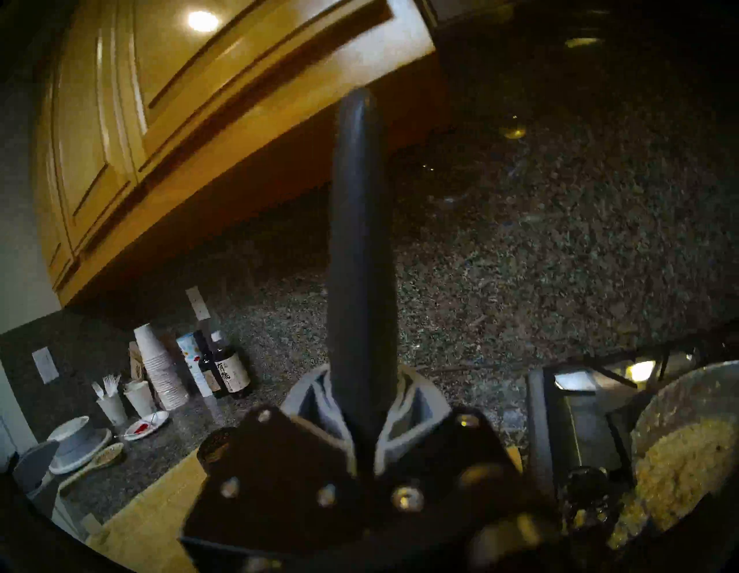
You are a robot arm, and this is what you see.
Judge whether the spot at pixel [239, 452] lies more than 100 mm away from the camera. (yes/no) no
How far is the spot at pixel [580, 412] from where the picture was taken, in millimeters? roughly 346 mm
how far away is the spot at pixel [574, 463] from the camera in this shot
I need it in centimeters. roughly 28.1 cm
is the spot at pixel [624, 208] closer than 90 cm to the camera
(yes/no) yes
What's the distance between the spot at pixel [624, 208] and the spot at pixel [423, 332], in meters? roughly 0.425 m
